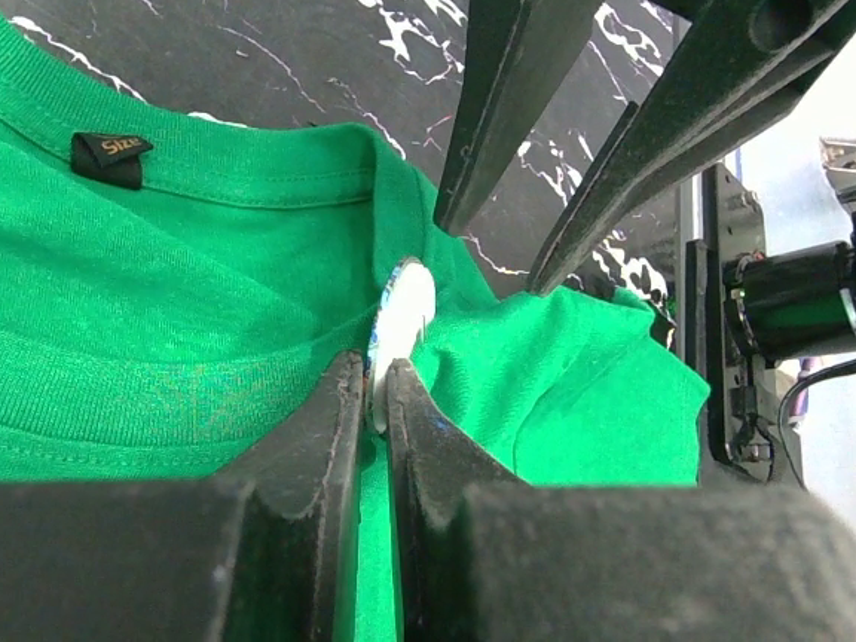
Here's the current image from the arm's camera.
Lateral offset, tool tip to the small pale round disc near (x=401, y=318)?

Right: 0.6cm

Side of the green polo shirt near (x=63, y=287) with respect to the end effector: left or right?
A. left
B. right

A.

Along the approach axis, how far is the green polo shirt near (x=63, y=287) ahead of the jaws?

0.9cm

